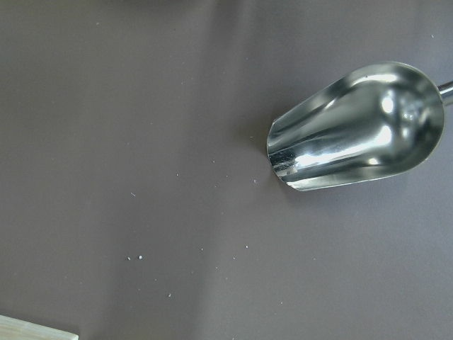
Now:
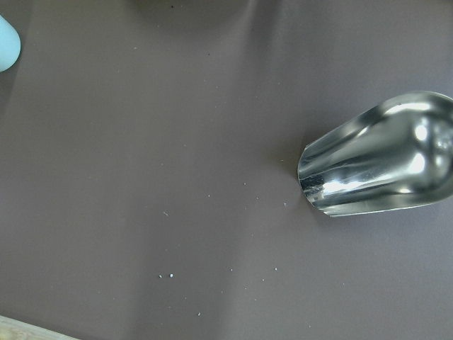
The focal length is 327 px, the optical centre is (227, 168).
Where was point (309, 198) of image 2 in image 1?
[279, 174]
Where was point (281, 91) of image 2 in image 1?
[249, 66]
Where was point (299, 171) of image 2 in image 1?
[268, 146]
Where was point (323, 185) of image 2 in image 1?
[292, 161]
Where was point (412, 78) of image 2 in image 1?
[379, 52]
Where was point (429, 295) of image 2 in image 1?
[399, 267]
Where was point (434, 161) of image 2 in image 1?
[400, 132]
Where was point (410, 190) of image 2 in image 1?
[378, 162]
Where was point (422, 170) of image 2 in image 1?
[389, 142]
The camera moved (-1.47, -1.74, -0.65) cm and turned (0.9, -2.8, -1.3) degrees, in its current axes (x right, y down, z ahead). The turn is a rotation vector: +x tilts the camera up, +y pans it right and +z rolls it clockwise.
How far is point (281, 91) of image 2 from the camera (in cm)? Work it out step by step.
In image 1: (249, 66)
Lens distortion: small
Without the rotation = (249, 66) rotated by (-0.9, 2.8, 1.3) degrees = (267, 72)
Disparity in y = 72 - 91 = -19 px
Pixels from centre = 72 - 168 = -96 px
Depth = (focal length × move down - pixels from centre × move ahead) / disparity = (327 × (-1.74) - (-96) × (-0.65)) / (-19) = (-568.98 - 62.4) / (-19) = -631.38 / (-19) = 33.2 cm
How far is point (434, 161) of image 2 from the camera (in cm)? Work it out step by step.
In image 1: (400, 132)
Lens distortion: small
Without the rotation = (400, 132) rotated by (-0.9, 2.8, 1.3) degrees = (421, 140)
Disparity in y = 140 - 161 = -21 px
Pixels from centre = 140 - 168 = -28 px
Depth = (focal length × move down - pixels from centre × move ahead) / disparity = (327 × (-1.74) - (-28) × (-0.65)) / (-21) = (-568.98 - 18.2) / (-21) = -587.18 / (-21) = 28.0 cm
